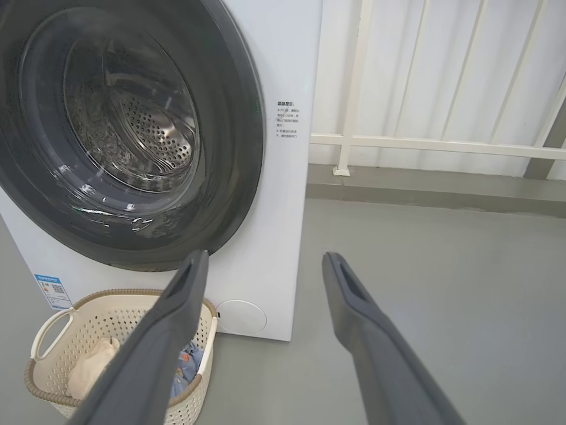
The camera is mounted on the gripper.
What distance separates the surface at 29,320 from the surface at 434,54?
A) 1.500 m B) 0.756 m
A
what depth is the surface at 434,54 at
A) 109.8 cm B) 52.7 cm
A
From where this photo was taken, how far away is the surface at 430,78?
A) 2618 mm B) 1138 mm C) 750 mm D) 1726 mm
B
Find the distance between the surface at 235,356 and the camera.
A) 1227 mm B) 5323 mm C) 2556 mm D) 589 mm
D
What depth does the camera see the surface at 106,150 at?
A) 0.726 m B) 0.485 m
B
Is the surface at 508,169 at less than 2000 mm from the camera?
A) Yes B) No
A
